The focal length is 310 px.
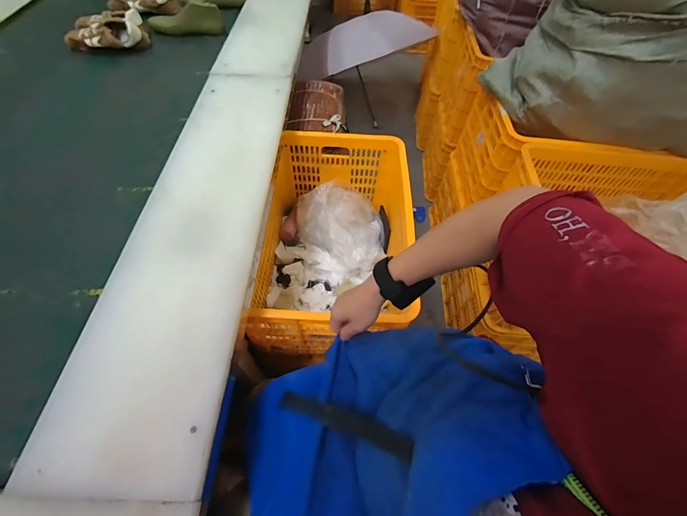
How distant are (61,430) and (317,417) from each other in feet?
1.140

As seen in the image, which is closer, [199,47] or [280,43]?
[280,43]

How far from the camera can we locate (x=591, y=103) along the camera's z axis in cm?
80.0

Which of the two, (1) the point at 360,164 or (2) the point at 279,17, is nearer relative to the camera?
(1) the point at 360,164

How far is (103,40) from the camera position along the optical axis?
40.77 inches

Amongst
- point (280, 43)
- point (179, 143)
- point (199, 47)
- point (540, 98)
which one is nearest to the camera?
point (179, 143)

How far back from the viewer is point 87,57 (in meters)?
1.034

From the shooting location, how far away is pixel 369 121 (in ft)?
6.576

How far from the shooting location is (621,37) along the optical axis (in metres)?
0.694

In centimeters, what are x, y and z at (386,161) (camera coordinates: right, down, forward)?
(13.8, -31.0, 100.9)

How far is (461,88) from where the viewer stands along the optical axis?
136.0 centimetres

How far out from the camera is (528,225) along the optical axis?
0.266 meters

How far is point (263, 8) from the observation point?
4.006 feet

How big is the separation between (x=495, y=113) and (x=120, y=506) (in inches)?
48.53

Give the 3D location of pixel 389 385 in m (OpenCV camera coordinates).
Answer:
(0.065, 0.180, 0.444)

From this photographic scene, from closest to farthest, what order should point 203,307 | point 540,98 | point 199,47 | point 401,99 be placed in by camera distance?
point 203,307
point 540,98
point 199,47
point 401,99

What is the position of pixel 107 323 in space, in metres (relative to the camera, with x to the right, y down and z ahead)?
(-0.376, 0.104, 0.502)

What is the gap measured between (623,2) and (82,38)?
1.502 meters

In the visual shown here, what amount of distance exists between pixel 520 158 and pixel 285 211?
763 mm

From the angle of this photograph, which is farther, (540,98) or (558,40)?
(540,98)

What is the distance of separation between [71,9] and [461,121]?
167.7cm

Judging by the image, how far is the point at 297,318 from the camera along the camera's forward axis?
66.5 centimetres

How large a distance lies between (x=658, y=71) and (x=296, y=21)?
3.567 feet
